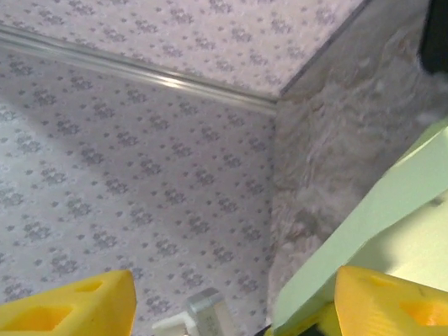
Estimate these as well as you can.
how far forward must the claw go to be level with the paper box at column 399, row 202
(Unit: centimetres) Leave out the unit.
6.5
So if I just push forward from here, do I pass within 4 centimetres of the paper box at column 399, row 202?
No
